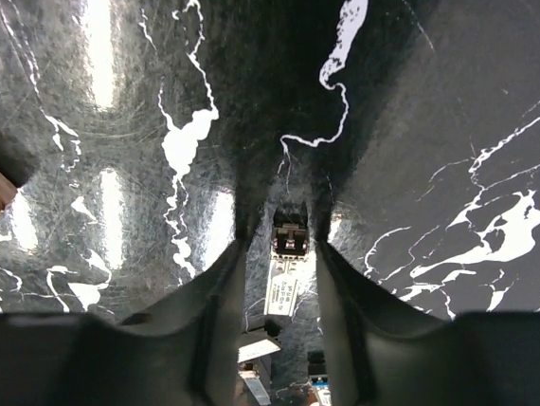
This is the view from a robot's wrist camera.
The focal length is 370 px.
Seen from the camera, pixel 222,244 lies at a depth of 151 millimeters.
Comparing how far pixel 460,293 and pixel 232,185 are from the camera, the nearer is pixel 232,185.
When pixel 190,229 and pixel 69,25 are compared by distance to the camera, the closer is pixel 69,25.
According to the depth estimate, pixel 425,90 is 100 millimeters from the camera.
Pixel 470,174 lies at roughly 120 millimeters from the camera.
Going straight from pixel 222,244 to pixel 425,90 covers 94 millimeters.
